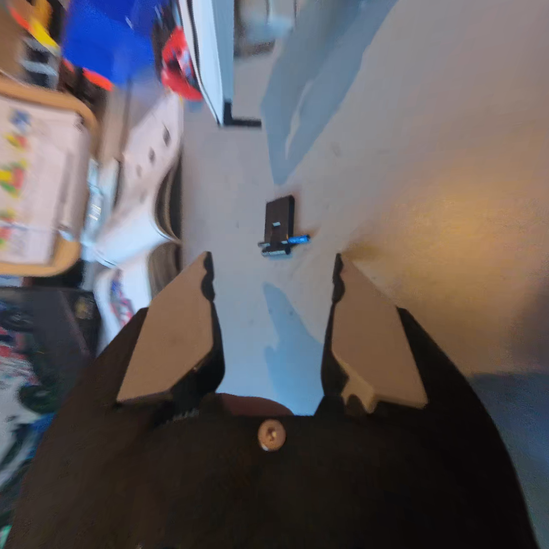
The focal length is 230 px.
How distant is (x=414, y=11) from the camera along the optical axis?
13.8 centimetres

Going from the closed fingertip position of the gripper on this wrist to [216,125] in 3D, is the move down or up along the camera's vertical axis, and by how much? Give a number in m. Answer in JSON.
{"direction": "up", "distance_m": 0.156}

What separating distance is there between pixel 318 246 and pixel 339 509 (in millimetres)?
139

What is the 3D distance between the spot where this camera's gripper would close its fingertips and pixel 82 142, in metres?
0.48

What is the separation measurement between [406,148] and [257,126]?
97 millimetres

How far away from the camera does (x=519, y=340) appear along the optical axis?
0.10 m

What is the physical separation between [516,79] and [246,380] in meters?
0.24

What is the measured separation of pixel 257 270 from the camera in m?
0.20

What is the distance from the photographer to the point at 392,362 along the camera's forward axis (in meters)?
0.07

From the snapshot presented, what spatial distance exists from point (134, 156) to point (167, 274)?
30.3 cm

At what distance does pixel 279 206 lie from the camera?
18.1 centimetres

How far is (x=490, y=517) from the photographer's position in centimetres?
4.2

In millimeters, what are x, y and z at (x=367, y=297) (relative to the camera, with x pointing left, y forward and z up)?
(-38, 94, -9)

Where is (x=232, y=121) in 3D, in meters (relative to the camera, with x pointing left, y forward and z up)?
(0.028, 0.150, 0.100)

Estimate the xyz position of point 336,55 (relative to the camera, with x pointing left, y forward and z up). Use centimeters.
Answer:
(-4.6, 17.0, 16.2)

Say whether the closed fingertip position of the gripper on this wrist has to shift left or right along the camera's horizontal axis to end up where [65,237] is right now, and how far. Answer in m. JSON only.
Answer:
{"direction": "left", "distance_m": 0.351}

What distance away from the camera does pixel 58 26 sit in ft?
4.49

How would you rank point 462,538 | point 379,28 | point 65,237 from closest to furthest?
point 462,538 → point 379,28 → point 65,237

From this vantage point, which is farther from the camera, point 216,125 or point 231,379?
point 216,125

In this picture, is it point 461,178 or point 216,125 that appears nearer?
point 461,178

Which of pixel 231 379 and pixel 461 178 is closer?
pixel 461 178

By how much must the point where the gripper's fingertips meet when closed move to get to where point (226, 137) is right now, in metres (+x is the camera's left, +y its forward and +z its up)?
(0.052, 0.098, 0.133)

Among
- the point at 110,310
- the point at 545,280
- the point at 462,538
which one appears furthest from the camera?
the point at 110,310

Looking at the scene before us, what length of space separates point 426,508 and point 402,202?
132mm

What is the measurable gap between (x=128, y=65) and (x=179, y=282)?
605mm

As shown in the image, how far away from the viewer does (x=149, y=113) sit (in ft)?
1.34

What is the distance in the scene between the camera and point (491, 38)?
0.372 feet
